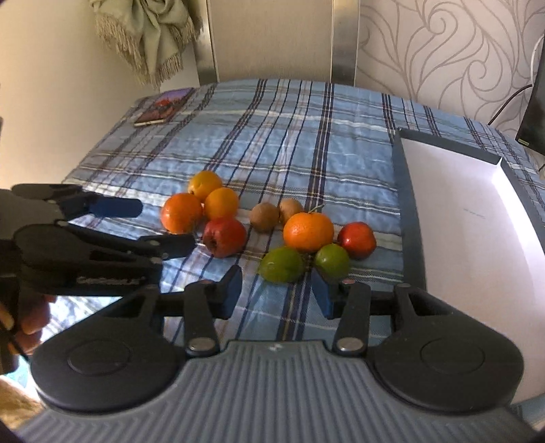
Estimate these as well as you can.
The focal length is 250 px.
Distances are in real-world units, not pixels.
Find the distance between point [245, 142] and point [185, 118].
15.3 centimeters.
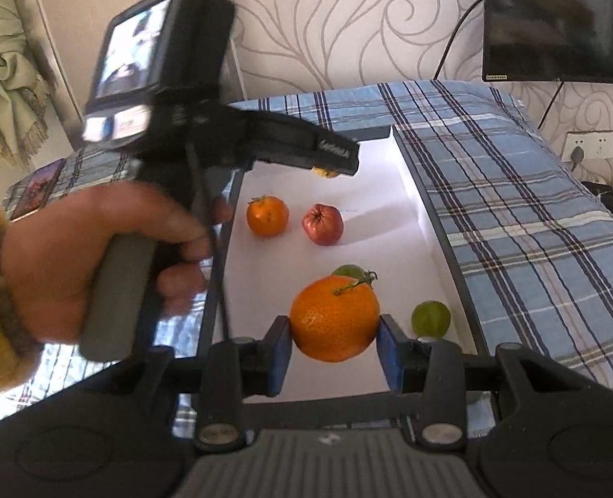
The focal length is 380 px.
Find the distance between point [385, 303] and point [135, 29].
24.0 centimeters.
